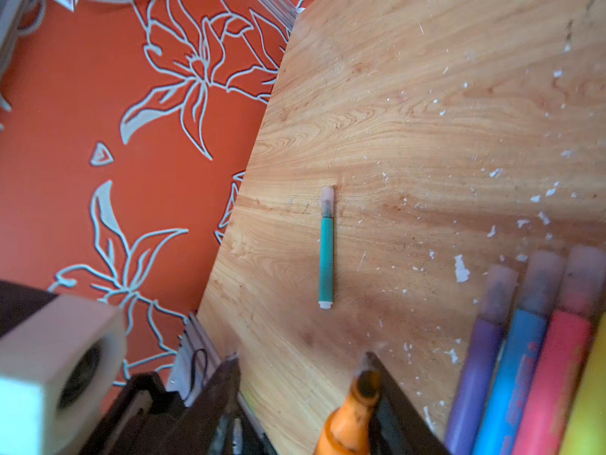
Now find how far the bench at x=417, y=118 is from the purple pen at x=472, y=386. The bench at x=417, y=118 lies at a distance from the purple pen at x=472, y=386 of about 22.4 cm.
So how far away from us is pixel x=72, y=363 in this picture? Pixel x=72, y=363 sits 7.2 cm from the camera.
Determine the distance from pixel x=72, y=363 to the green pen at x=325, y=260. The vector from pixel x=72, y=363 to the green pen at x=325, y=260 has a length of 23.9 cm.
